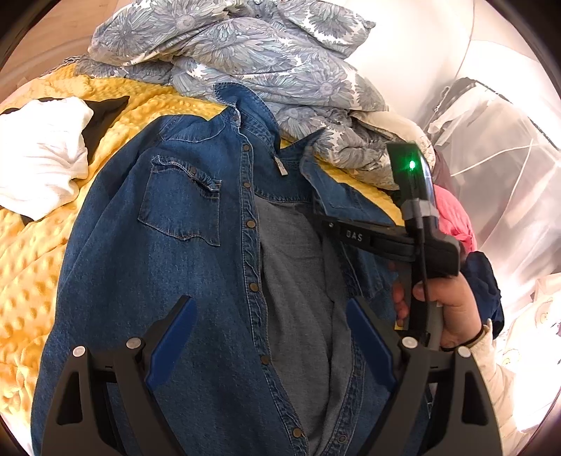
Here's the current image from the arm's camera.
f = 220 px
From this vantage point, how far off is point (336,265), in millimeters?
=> 270 millimeters.
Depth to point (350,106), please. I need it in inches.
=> 16.8 inches.
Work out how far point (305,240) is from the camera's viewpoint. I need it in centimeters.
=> 28.5 centimeters.
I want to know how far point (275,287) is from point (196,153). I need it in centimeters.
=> 20.2 centimeters.
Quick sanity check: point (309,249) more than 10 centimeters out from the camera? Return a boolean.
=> True
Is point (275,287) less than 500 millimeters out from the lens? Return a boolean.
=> True
